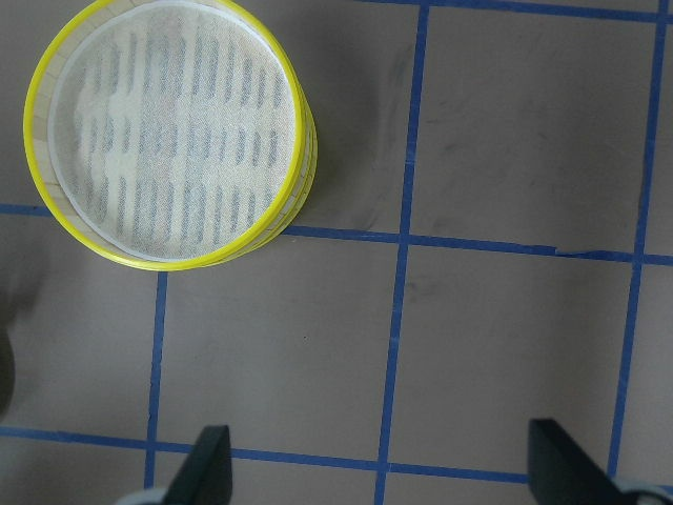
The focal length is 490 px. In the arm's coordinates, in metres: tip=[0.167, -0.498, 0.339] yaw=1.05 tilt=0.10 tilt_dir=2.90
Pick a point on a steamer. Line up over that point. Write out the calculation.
Steamer: pixel (168, 143)
Going straight down, the gripper lands at: (361, 309)
Offset right in the image ≈ -0.160 m
Offset up in the image ≈ 0.153 m
Image right, in the arm's axes = (cos(yaw), sin(yaw)) = (cos(1.05), sin(1.05)) = (0.498, 0.867)
Image up, in the arm's axes = (-sin(yaw), cos(yaw)) = (-0.867, 0.498)
Move = offset right · image right + offset up · image up = -0.160 · (0.498, 0.867) + 0.153 · (-0.867, 0.498) = (-0.212, -0.063) m
New position = tip + move = (0.167, -0.498) + (-0.212, -0.063) = (-0.045, -0.561) m
Length of the move = √((-0.212)² + (-0.063)²) = 0.221 m
Lined up before the move (within 0.02 m)? 0.221 ≥ 0.02, so no
